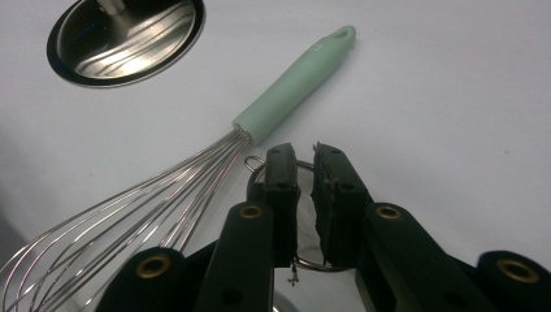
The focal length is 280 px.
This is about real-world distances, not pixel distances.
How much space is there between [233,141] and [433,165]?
13.4 centimetres

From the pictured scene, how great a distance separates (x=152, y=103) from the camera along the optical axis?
221mm

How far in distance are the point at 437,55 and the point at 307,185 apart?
15.1 cm

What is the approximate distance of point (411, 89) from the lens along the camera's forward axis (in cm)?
20.8

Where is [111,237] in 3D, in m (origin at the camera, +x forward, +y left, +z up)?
(0.176, 0.103, -0.051)

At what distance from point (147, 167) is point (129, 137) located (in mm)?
31

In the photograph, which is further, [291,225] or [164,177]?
[164,177]

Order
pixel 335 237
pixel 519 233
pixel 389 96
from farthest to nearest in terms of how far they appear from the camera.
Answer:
1. pixel 389 96
2. pixel 519 233
3. pixel 335 237

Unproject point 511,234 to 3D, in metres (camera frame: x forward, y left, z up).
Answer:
(0.159, -0.134, -0.045)

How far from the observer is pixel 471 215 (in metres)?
0.166

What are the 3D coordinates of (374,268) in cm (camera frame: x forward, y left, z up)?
(6.7, -2.4, -2.7)

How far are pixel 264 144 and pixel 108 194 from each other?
0.111 metres

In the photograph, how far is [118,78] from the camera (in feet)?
0.763

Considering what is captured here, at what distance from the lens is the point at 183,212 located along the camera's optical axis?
180 mm

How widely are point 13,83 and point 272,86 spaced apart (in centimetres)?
23.0

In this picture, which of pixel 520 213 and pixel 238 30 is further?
pixel 238 30

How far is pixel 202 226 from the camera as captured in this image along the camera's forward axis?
0.175m

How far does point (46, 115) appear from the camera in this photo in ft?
0.739

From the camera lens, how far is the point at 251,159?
0.193 metres

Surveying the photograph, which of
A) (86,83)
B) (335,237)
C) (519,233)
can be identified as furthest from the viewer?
(86,83)

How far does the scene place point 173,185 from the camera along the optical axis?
0.620ft

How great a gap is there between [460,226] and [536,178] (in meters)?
0.059

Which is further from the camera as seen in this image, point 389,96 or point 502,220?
point 389,96
